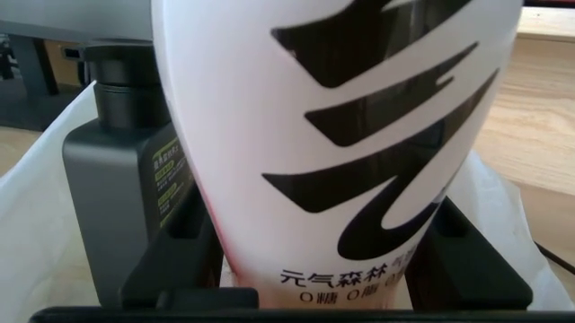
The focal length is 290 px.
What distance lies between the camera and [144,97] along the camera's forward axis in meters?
0.128

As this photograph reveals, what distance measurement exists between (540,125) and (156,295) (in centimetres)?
42.2

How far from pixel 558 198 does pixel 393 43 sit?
0.421 m

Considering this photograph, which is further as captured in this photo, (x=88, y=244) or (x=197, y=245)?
(x=88, y=244)

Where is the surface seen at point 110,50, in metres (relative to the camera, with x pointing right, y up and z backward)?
(-0.071, 0.044, -0.119)

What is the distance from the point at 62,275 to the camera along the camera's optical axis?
14.3 centimetres

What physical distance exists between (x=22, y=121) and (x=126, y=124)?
0.361 m

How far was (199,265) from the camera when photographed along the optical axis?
0.241ft

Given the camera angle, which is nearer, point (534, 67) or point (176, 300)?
point (176, 300)

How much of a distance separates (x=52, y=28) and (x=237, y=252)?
1.562 feet

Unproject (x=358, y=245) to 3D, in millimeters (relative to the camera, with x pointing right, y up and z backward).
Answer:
(16, -19, -67)

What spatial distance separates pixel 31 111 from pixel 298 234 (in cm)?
49.8

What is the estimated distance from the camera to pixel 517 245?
0.143 m

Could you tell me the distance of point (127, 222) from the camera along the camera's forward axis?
0.134m

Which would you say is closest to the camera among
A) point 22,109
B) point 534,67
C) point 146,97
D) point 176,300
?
point 176,300

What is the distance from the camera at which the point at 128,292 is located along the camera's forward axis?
0.216 feet

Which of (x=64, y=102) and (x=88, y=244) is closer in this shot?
(x=88, y=244)

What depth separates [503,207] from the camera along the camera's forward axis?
16.1 centimetres

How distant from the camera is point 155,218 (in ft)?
0.448

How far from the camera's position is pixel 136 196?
0.418 ft

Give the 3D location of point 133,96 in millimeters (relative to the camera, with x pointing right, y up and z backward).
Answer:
(-65, 28, -127)

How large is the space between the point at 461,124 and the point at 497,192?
0.143 metres

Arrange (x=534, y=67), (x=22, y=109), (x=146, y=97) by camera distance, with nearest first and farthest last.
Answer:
(x=146, y=97)
(x=534, y=67)
(x=22, y=109)
